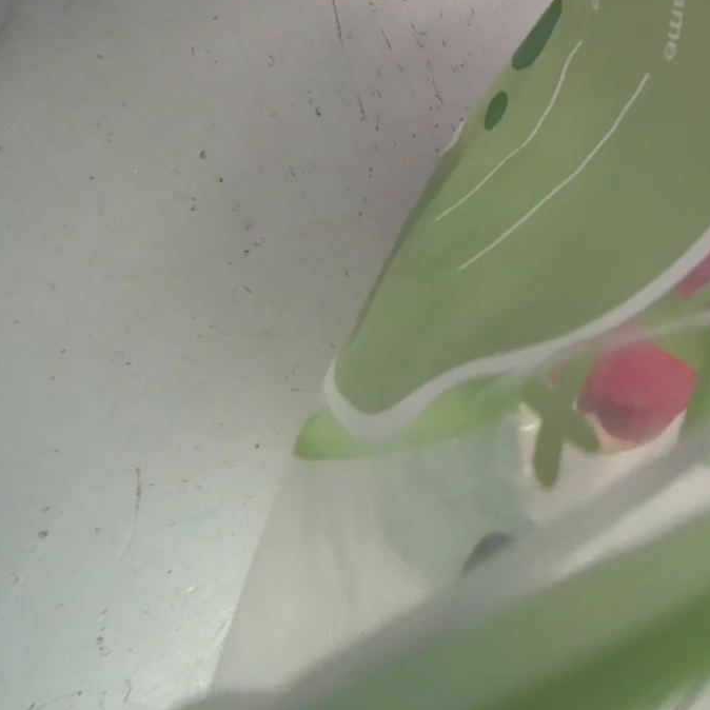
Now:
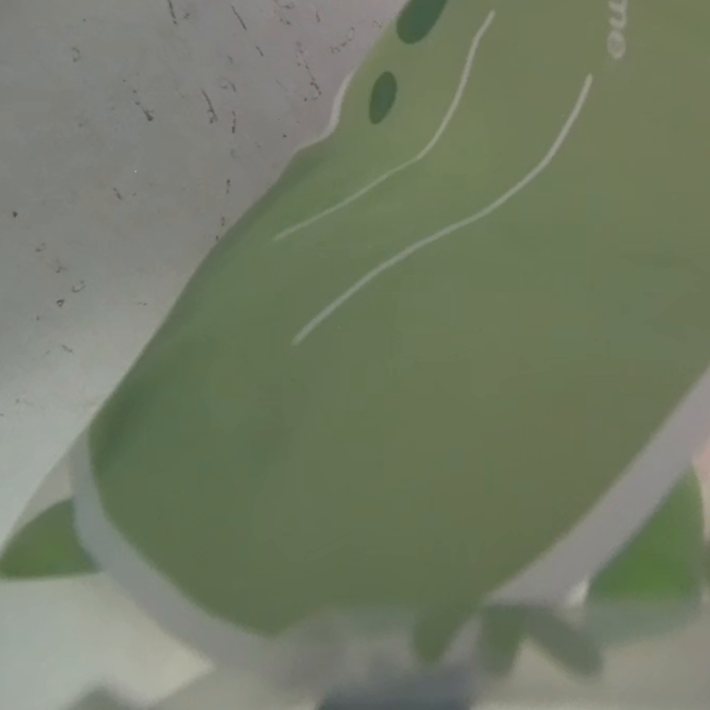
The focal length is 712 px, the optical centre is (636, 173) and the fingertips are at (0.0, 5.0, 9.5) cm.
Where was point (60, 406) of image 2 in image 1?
[239, 335]
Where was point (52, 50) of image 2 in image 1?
[255, 56]
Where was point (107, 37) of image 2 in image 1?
[293, 49]
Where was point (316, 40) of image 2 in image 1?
[442, 61]
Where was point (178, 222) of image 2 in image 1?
[332, 197]
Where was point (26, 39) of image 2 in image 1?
[239, 47]
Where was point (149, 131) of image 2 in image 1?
[316, 123]
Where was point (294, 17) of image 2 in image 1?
[427, 42]
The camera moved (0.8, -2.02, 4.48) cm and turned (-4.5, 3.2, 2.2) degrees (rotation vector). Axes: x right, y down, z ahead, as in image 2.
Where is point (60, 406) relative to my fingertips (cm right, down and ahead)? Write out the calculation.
Same point in image 1: (239, 335)
Lens distortion: small
Without the rotation = (239, 335) rotated by (4.5, -3.2, -2.2) degrees = (198, 298)
Shift in x = 198 - 60 = 138 px
Pixels from centre = 198 - 636 = -438 px
Depth = (focal length · move right - pixels from centre · move ahead) / shift = (712 · 0.8 - (-438) · 4.48) / 138 = (569.6 - (-1962.24)) / 138 = 2531.84 / 138 = 18.3 cm
Right of the camera ≈ -14.8 cm
Down from the camera ≈ 5.6 cm
From the fingertips = (right, down, depth) - fingertips = (-14.8, 5.6, 18.3) - (0.0, 5.0, 9.5) = (-14.8, 0.6, 8.8) cm
Between the fingers? no
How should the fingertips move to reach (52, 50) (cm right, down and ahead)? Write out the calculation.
Same point in image 1: (255, 56)
Lens distortion: small
Without the rotation = (255, 56) rotated by (4.5, -3.2, -2.2) degrees = (190, 9)
Shift in x = 190 - 52 = 138 px
Pixels from centre = 190 - 636 = -446 px
Depth = (focal length · move right - pixels from centre · move ahead) / shift = (712 · 0.8 - (-446) · 4.48) / 138 = (569.6 - (-1998.08)) / 138 = 2567.68 / 138 = 18.6 cm
Right of the camera ≈ -15.3 cm
Down from the camera ≈ -3.0 cm
From the fingertips = (right, down, depth) - fingertips = (-15.3, -3.0, 18.6) - (0.0, 5.0, 9.5) = (-15.3, -8.0, 9.1) cm
Between the fingers? no
